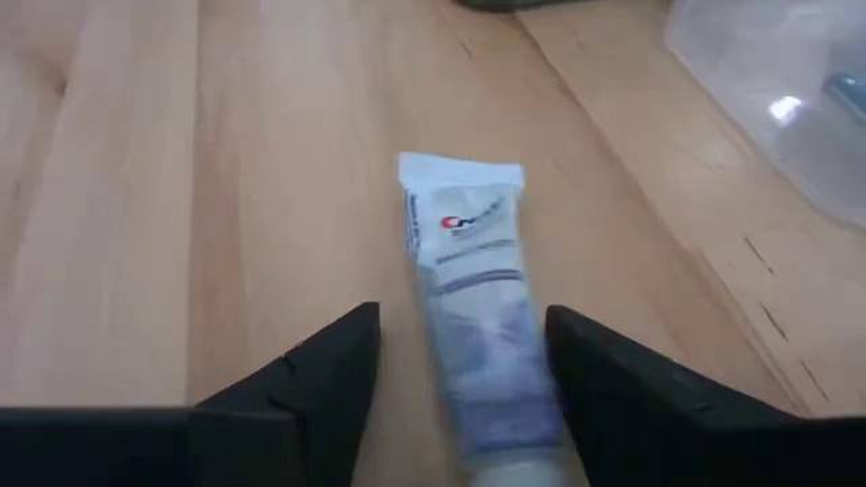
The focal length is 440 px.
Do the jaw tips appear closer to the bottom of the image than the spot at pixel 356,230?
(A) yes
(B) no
(A) yes
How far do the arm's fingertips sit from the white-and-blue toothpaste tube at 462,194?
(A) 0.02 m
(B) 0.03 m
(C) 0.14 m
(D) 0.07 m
(B) 0.03 m
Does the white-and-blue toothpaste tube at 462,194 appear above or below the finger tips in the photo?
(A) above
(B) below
(A) above
